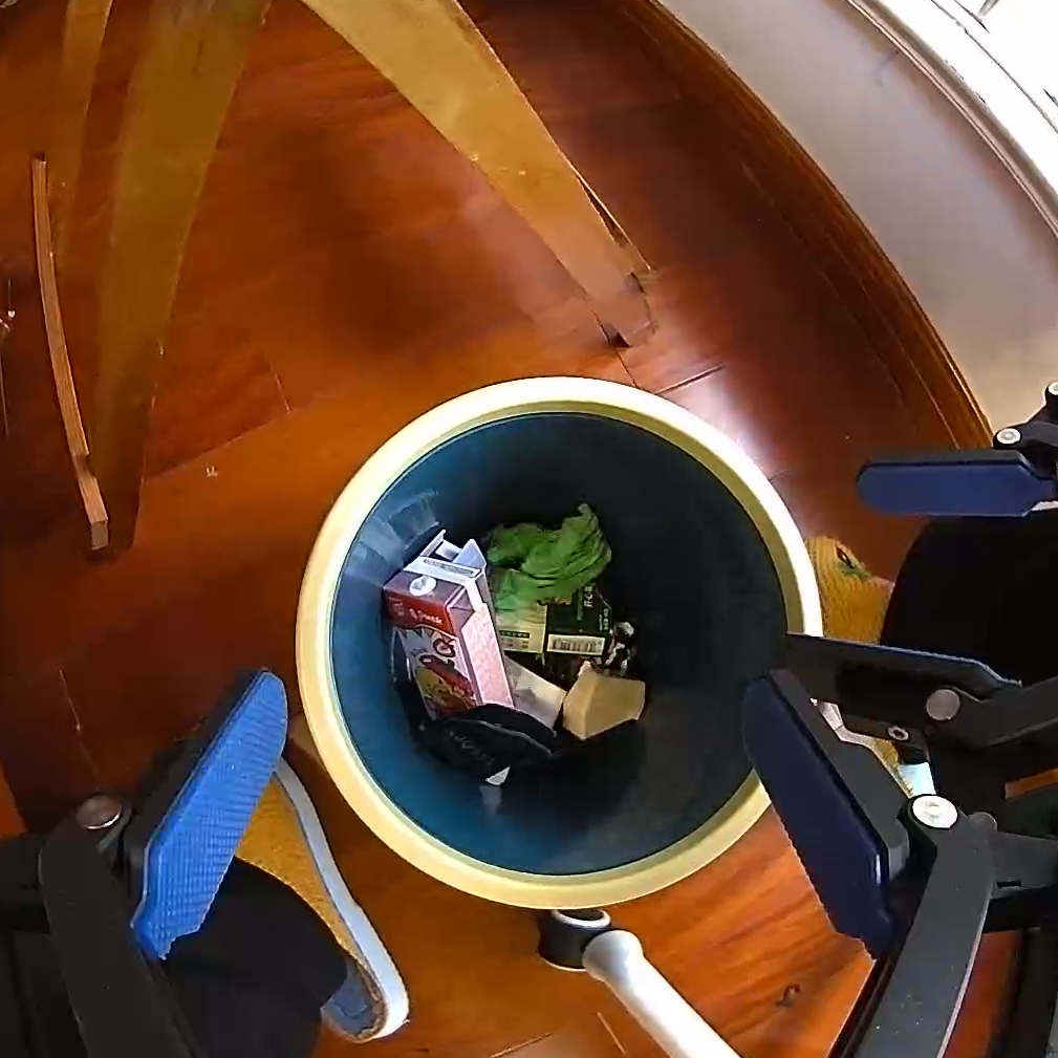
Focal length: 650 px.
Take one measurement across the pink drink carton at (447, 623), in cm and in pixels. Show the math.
Actual span ≈ 6.0 cm
Opposite edges: (397, 634), (492, 615)
Span in pixels = √((492 − 397)² + (634 − 615)²) = 97 px
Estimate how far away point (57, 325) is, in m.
0.380
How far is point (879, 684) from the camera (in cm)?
10.6
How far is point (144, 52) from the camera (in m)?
0.137
